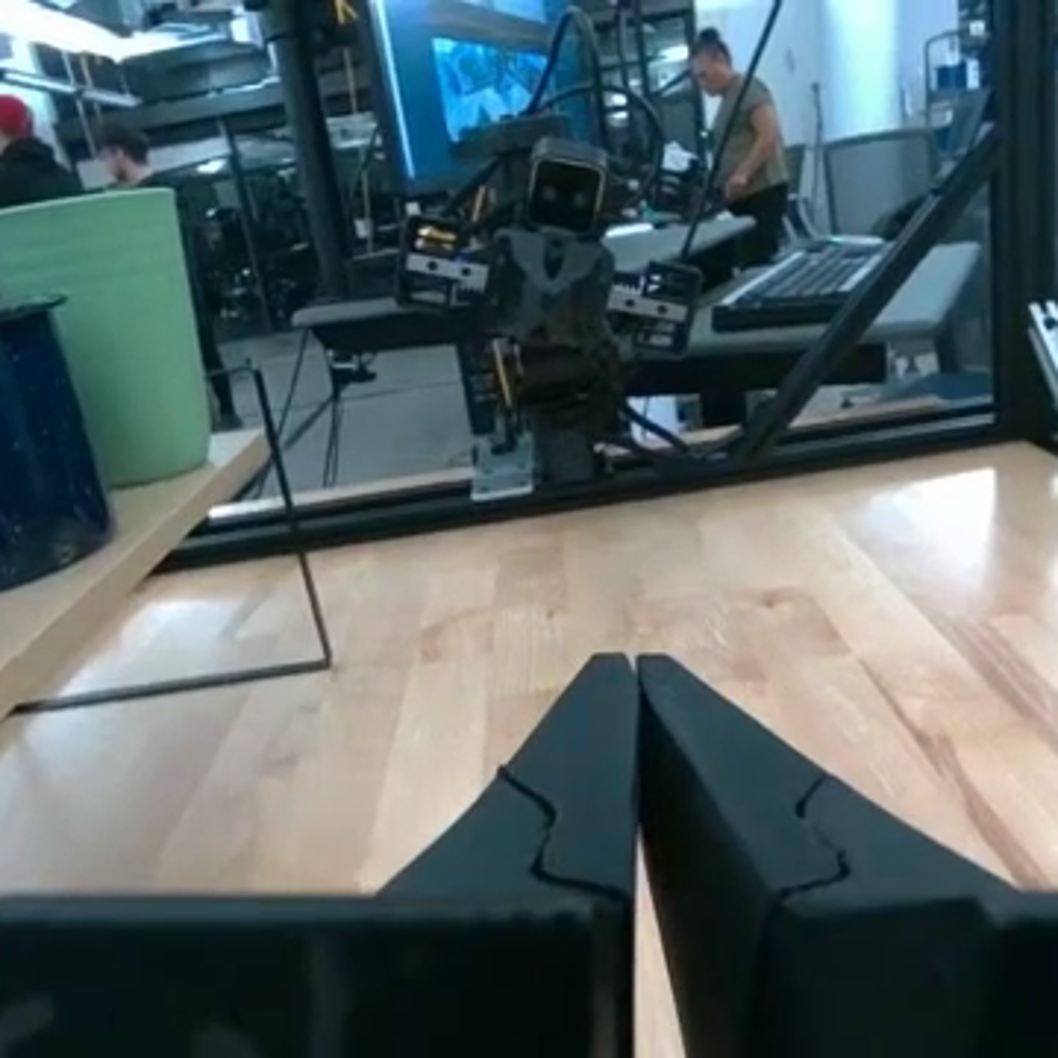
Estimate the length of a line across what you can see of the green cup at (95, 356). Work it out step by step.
True size ~ 12.2 cm
Endpoints: (69, 201), (117, 485)
Size in pixels = sqrt((117 - 69)**2 + (485 - 201)**2) = 288 px
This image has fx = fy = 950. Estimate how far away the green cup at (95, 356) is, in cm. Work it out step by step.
Distance from the camera = focal length * true size / size in pixels = 950 * 12.2 / 288 = 40.2 cm
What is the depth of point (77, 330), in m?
0.398
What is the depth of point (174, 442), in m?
0.435
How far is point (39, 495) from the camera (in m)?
0.322
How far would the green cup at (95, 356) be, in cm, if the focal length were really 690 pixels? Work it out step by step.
Distance from the camera = focal length * true size / size in pixels = 690 * 12.2 / 288 = 29.2 cm
